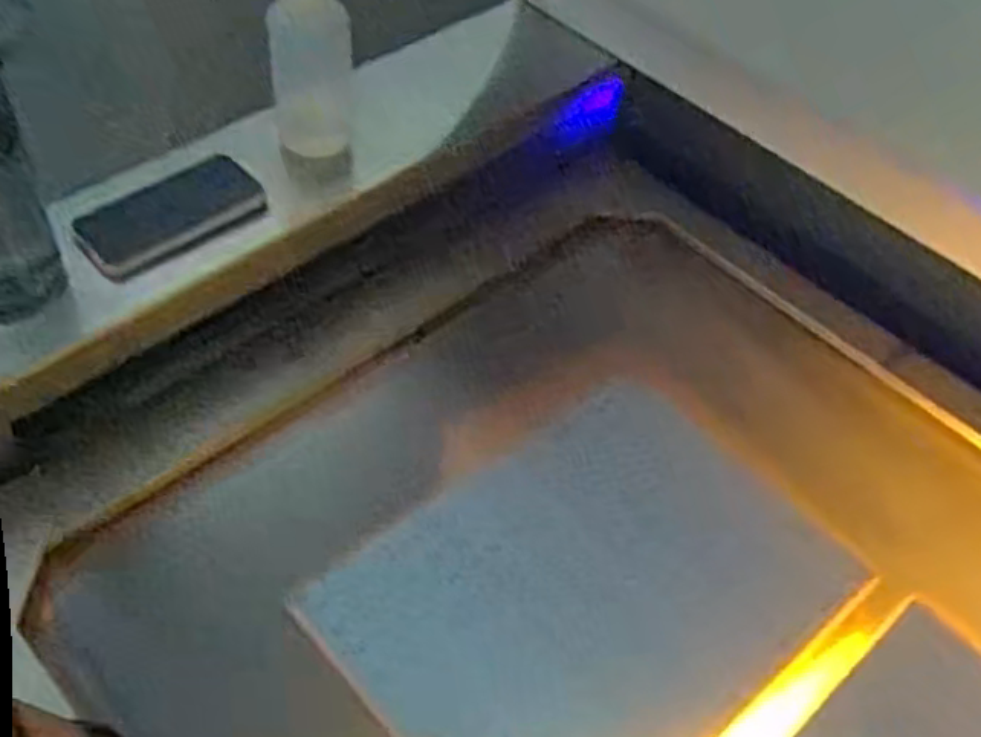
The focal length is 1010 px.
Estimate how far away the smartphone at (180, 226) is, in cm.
85.3
